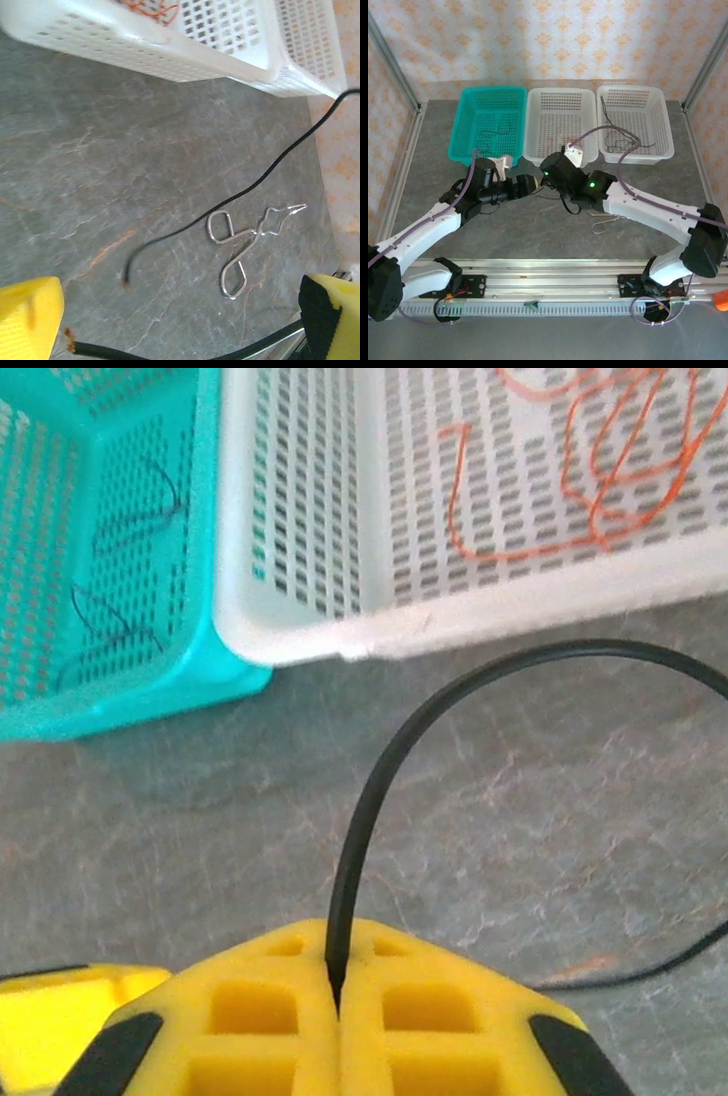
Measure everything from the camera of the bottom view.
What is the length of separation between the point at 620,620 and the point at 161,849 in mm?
290

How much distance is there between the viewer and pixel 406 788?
30.7 centimetres

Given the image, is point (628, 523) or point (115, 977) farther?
point (628, 523)

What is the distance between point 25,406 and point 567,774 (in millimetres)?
496

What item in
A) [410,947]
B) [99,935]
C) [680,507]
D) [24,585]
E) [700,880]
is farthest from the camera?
[24,585]

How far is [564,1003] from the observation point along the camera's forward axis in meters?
0.253

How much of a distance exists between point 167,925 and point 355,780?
5.74 inches

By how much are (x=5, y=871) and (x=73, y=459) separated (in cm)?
34.0

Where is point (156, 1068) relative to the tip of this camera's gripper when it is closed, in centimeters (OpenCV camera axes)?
(-1.6, -0.3, -3.9)

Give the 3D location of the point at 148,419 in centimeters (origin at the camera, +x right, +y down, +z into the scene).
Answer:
(-17.8, -25.9, 47.9)

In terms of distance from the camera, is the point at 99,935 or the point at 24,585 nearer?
the point at 99,935

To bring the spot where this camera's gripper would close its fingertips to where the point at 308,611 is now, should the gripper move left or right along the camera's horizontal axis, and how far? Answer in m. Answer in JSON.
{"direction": "left", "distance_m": 0.024}

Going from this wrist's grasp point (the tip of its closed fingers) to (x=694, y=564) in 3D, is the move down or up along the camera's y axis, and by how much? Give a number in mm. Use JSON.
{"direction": "up", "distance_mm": 83}

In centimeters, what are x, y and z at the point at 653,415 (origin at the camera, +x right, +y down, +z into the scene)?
(14.3, -15.7, 29.5)

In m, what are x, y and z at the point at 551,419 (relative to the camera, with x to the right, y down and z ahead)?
(0.101, -0.169, 0.319)

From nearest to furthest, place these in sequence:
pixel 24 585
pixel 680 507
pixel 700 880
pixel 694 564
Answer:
1. pixel 694 564
2. pixel 700 880
3. pixel 680 507
4. pixel 24 585

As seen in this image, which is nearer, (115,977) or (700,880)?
(115,977)

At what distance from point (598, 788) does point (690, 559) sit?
0.396 ft

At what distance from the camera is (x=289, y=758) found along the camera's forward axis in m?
0.342

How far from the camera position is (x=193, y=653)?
24.4 centimetres

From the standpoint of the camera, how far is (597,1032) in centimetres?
24.5

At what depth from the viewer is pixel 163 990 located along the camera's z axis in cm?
6.8

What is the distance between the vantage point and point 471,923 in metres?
0.277

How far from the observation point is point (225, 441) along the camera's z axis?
274mm

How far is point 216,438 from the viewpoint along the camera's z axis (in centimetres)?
27.4

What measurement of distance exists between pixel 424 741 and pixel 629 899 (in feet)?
0.390

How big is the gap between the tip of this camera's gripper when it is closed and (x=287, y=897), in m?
0.236
